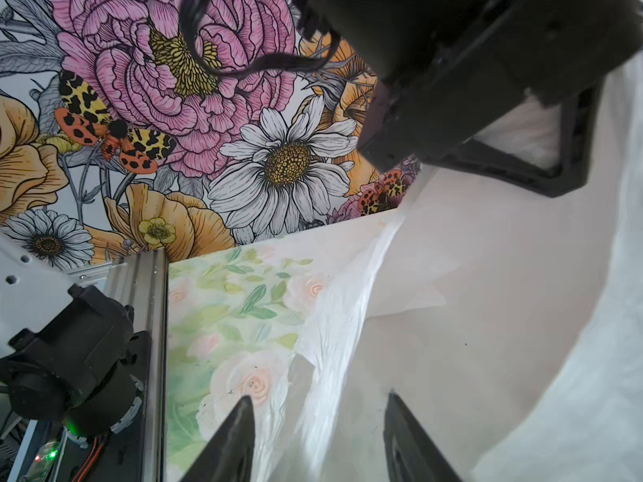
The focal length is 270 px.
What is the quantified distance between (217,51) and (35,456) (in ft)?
1.743

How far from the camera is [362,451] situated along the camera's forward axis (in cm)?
26.5

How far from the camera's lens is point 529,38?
2.53 inches

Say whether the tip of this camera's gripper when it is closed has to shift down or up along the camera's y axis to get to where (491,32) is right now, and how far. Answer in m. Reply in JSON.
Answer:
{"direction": "up", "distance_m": 0.100}

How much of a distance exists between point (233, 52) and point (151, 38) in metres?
0.114

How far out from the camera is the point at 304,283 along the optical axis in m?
0.468

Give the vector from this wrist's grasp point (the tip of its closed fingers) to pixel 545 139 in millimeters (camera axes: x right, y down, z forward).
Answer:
(99, -96, 30)

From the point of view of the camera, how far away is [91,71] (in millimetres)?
391

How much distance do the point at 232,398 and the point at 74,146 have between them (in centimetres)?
42.9

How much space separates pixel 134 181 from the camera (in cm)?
47.4

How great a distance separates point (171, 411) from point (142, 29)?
1.571 feet

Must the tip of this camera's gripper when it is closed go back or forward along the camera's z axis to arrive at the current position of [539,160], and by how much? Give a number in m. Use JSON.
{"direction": "forward", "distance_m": 0.035}

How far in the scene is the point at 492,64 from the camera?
0.069 m

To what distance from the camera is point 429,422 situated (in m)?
0.289

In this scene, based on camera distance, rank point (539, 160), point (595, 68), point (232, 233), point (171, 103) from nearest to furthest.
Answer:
point (595, 68) < point (539, 160) < point (171, 103) < point (232, 233)

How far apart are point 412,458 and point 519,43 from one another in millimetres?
95

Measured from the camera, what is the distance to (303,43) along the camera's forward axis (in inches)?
19.06

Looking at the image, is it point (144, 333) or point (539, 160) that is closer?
point (539, 160)

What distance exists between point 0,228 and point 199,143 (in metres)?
0.333

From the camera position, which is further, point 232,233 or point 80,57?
point 232,233

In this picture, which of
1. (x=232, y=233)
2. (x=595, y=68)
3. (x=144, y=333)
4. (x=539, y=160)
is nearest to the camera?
(x=595, y=68)

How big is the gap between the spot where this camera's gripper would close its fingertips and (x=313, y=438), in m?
0.025

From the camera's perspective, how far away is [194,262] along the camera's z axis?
51.3 centimetres

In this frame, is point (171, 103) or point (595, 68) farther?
point (171, 103)

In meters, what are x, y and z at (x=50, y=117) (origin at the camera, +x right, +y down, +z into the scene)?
(-0.392, -0.166, 0.395)

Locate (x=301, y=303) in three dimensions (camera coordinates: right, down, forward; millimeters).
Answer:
(-33, 96, 429)

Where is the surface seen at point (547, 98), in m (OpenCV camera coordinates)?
(0.058, -0.034, 0.072)
